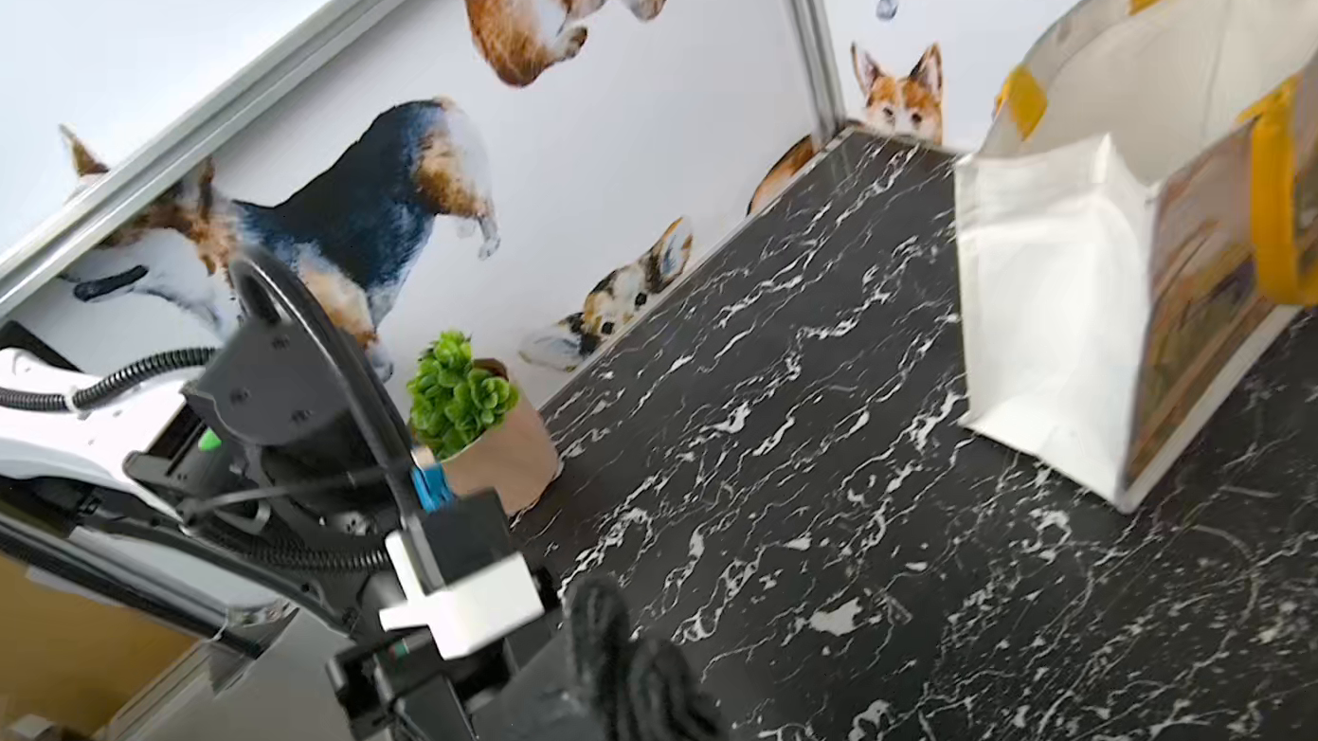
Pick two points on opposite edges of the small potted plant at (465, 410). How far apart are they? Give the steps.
Real size ≈ 18.8 cm
Opposite edges: (423, 352), (532, 503)
Apparent size = sqrt((532 - 423)^2 + (503 - 352)^2) = 186 px
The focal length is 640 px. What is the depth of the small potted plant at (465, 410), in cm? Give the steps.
Distance from the camera = focal length * real size / apparent size = 640 * 18.8 / 186 = 64.7 cm
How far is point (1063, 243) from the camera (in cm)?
37.6
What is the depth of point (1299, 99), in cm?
31.6
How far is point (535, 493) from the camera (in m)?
0.718
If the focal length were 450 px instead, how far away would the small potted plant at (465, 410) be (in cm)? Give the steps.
Distance from the camera = focal length * real size / apparent size = 450 * 18.8 / 186 = 45.5 cm
